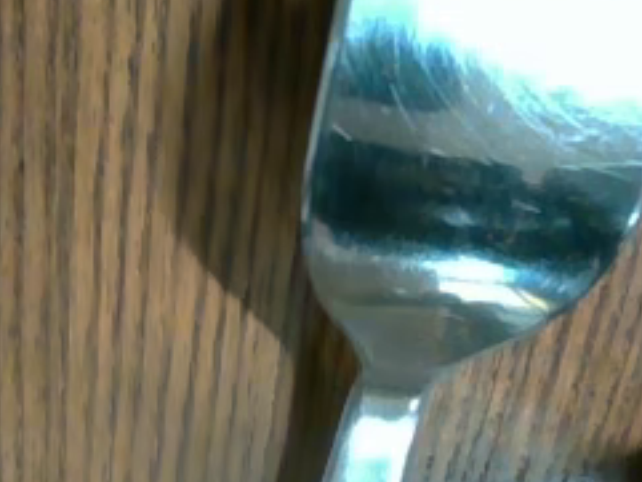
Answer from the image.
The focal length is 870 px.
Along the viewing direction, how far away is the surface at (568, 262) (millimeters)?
71
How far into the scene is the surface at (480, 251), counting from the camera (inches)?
3
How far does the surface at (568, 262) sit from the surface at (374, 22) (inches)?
1
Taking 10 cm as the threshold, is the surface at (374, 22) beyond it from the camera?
no
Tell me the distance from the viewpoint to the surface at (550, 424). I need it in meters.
0.10
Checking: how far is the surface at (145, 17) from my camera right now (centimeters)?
8
